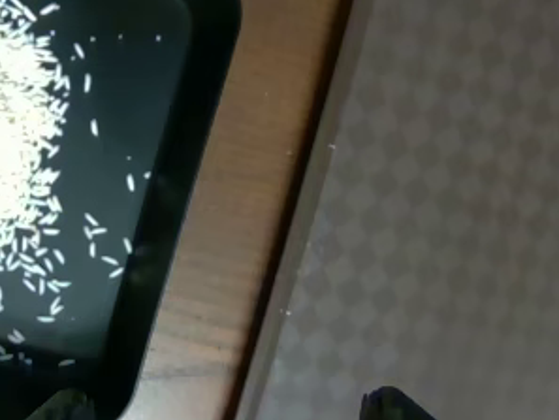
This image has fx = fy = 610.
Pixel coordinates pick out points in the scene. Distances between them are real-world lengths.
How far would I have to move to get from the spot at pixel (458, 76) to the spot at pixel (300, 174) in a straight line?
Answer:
3.5in
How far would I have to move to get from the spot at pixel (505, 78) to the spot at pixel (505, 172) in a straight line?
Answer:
1.8in
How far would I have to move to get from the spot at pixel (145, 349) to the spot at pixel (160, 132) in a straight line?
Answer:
3.4in
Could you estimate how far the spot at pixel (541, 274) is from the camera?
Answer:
12.7in
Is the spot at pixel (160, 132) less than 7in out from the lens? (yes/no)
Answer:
no
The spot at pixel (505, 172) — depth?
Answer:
12.1in
